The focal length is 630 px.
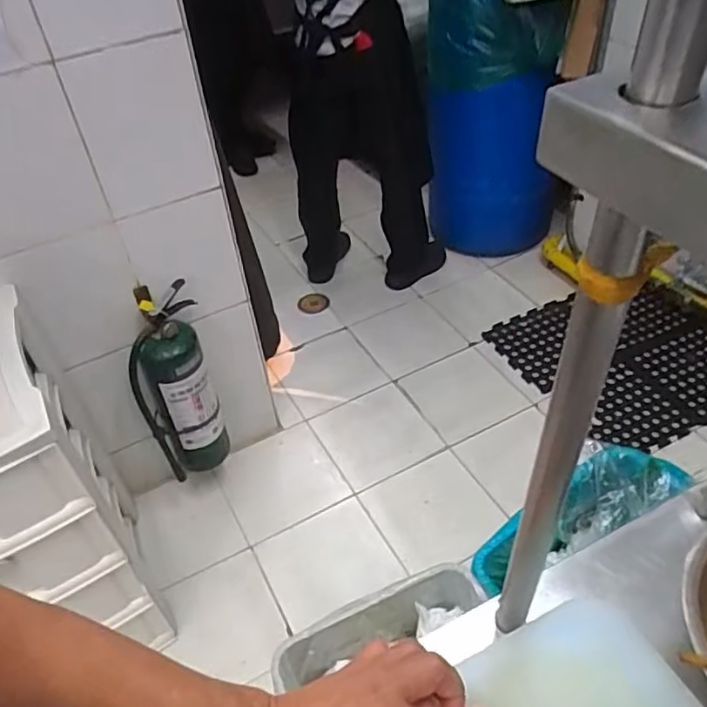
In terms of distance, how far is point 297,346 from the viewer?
6.640 feet

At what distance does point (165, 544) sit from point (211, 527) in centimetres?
11.6

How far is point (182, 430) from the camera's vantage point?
4.684ft

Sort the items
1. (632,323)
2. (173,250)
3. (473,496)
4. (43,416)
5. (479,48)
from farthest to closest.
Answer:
(632,323), (479,48), (473,496), (173,250), (43,416)

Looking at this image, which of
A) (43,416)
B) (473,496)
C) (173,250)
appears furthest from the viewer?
(473,496)

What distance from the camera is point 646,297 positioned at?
2.021 meters

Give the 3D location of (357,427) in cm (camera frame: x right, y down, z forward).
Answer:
(1.1, 21.0, 179.7)

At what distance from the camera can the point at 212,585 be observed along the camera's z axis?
4.936 ft

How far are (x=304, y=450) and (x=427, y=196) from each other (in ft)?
3.335

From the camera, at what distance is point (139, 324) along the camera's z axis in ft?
4.448

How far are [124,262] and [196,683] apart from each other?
39.71 inches

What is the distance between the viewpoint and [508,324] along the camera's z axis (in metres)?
2.035

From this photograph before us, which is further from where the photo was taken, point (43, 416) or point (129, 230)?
point (129, 230)

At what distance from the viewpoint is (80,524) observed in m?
1.045

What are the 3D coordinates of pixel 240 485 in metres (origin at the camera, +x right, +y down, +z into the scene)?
(-0.295, 0.346, 1.645)

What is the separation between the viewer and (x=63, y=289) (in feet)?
4.044

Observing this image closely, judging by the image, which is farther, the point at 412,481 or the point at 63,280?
the point at 412,481

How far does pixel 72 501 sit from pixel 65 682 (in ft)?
2.265

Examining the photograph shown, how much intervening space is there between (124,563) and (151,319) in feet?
1.579

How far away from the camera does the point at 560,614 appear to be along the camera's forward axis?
0.532 metres

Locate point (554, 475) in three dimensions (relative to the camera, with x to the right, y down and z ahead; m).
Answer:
(0.128, 0.078, 0.404)

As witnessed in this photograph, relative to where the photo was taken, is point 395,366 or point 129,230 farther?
point 395,366

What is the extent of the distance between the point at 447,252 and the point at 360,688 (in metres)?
1.933
